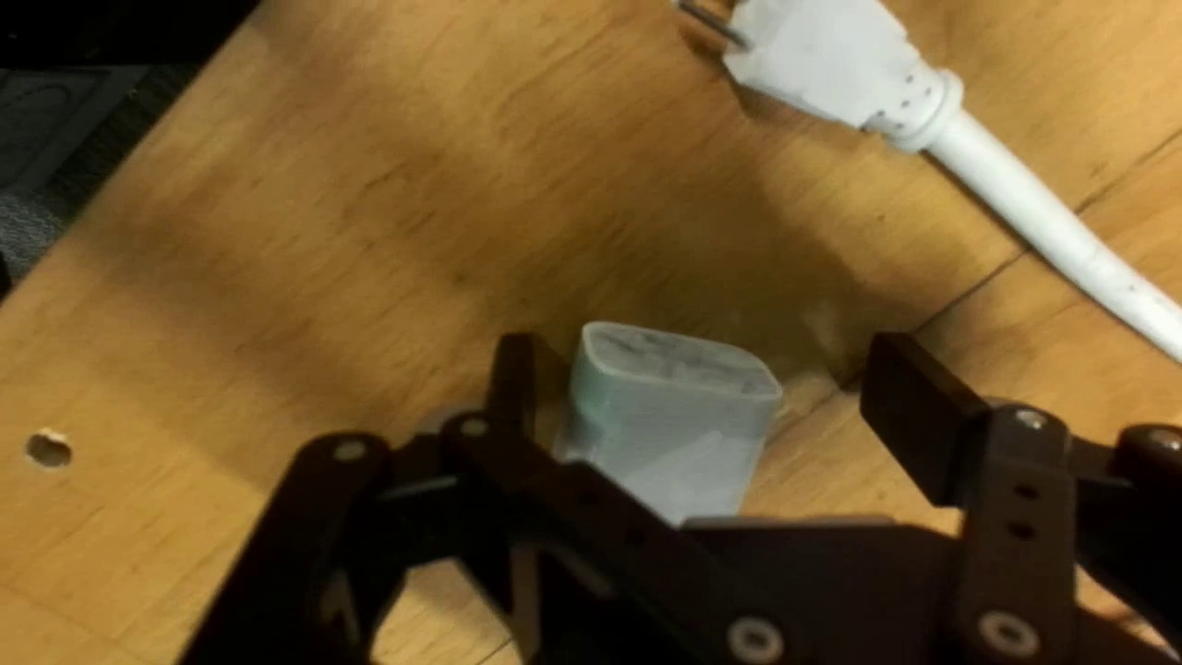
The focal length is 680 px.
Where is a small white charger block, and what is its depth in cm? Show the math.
Pixel: (675, 395)
Endpoints: (569, 402), (762, 449)
Apparent size = sqrt((762 - 569)**2 + (449 - 402)**2) = 199 px
Actual size ~ 4.3 cm
Distance = focal length * actual size / apparent size = 680 * 4.3 / 199 = 14.7 cm
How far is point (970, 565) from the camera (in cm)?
7.6
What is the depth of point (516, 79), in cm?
13.0
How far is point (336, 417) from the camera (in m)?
0.15
